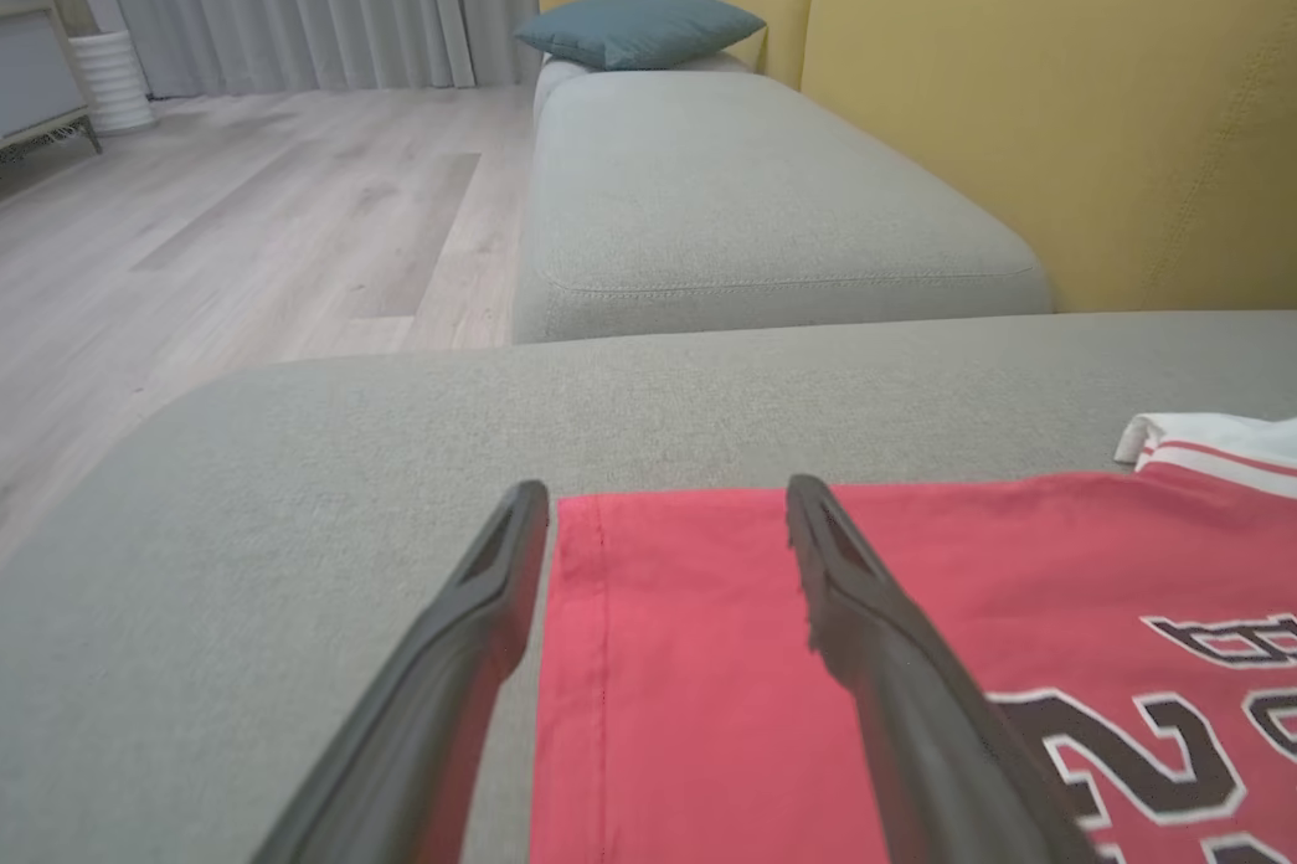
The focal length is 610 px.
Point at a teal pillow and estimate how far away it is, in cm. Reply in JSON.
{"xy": [633, 26], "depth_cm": 142.0}
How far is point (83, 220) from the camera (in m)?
1.651
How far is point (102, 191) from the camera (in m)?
1.841
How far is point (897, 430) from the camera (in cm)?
31.9
